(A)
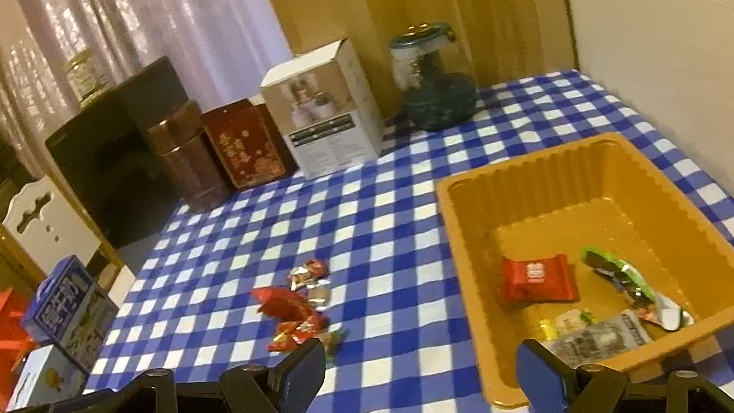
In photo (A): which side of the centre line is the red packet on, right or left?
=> right
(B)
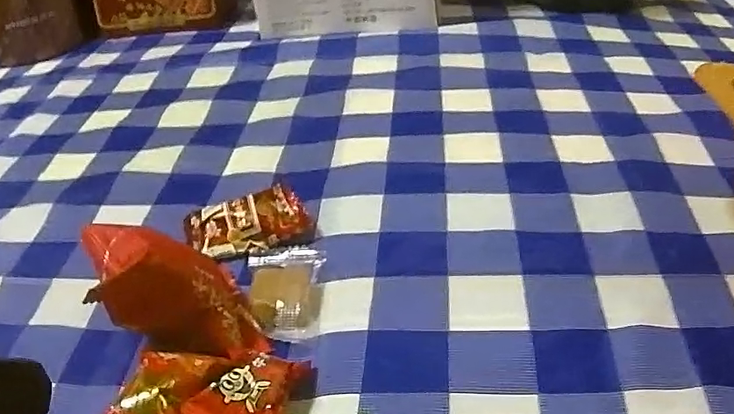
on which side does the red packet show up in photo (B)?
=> left
